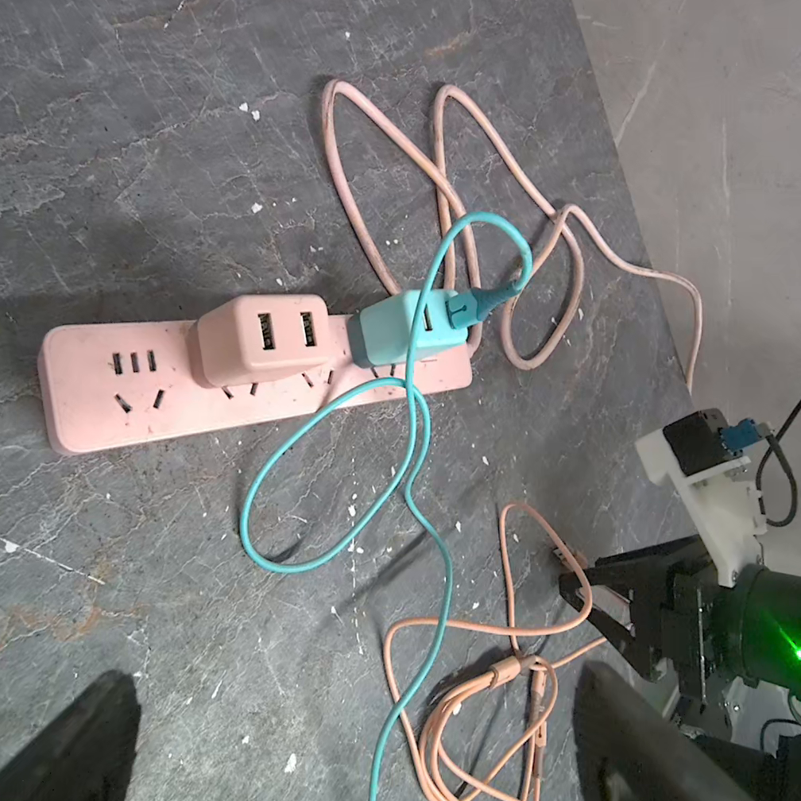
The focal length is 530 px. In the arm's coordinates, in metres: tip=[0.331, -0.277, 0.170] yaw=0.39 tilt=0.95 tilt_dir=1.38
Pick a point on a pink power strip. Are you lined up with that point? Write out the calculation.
Pink power strip: pixel (123, 407)
Where the gripper would land, going straight down: (122, 626)
Error right in the image ~ -0.016 m
Error up in the image ~ 0.076 m
Image right, in the arm's axes = (cos(yaw), sin(yaw)) = (cos(0.39), sin(0.39)) = (0.925, 0.380)
Image up, in the arm's axes = (-sin(yaw), cos(yaw)) = (-0.380, 0.925)
Move = error right * image right + error up * image up = -0.016 * (0.925, 0.380) + 0.076 * (-0.380, 0.925) = (-0.044, 0.064) m
New position = tip + move = (0.331, -0.277) + (-0.044, 0.064) = (0.287, -0.213) m
Length of the move = sqrt((-0.044)**2 + 0.064**2) = 0.078 m
Lined up (within 0.02 m)? 0.078 >= 0.02, so no
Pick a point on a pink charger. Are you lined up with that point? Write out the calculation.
Pink charger: pixel (262, 342)
Where the gripper would land, going straight down: (122, 626)
Error right in the image ~ 0.016 m
Error up in the image ~ 0.093 m
Image right, in the arm's axes = (cos(yaw), sin(yaw)) = (cos(0.39), sin(0.39)) = (0.925, 0.380)
Image up, in the arm's axes = (-sin(yaw), cos(yaw)) = (-0.380, 0.925)
Move = error right * image right + error up * image up = 0.016 * (0.925, 0.380) + 0.093 * (-0.380, 0.925) = (-0.021, 0.092) m
New position = tip + move = (0.331, -0.277) + (-0.021, 0.092) = (0.310, -0.185) m
Length of the move = sqrt((-0.021)**2 + 0.092**2) = 0.094 m
Lined up (within 0.02 m)? 0.094 >= 0.02, so no
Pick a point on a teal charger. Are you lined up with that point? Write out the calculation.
Teal charger: pixel (392, 336)
Where the gripper would land, going straight down: (122, 626)
Error right in the image ~ 0.089 m
Error up in the image ~ 0.117 m
Image right, in the arm's axes = (cos(yaw), sin(yaw)) = (cos(0.39), sin(0.39)) = (0.925, 0.380)
Image up, in the arm's axes = (-sin(yaw), cos(yaw)) = (-0.380, 0.925)
Move = error right * image right + error up * image up = 0.089 * (0.925, 0.380) + 0.117 * (-0.380, 0.925) = (0.038, 0.142) m
New position = tip + move = (0.331, -0.277) + (0.038, 0.142) = (0.369, -0.135) m
Length of the move = sqrt(0.038**2 + 0.142**2) = 0.147 m
Lined up (within 0.02 m)? 0.147 >= 0.02, so no
